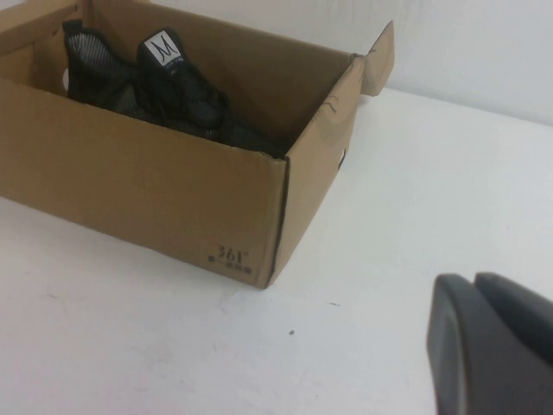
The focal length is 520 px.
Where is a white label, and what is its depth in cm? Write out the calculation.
Location: (162, 47)
Opposite edges: (155, 36), (171, 60)
Size in pixels = sqrt((171 - 155)^2 + (60 - 36)^2) = 29 px
Real size ≈ 2.6 cm
Distance from the camera = focal length * real size / size in pixels = 520 * 2.6 / 29 = 46.6 cm
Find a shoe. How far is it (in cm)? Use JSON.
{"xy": [162, 91], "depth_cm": 48.8}
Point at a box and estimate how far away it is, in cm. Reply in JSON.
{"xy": [229, 211], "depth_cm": 36.3}
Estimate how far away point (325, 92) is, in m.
0.514
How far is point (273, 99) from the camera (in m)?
0.540
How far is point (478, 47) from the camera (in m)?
0.678
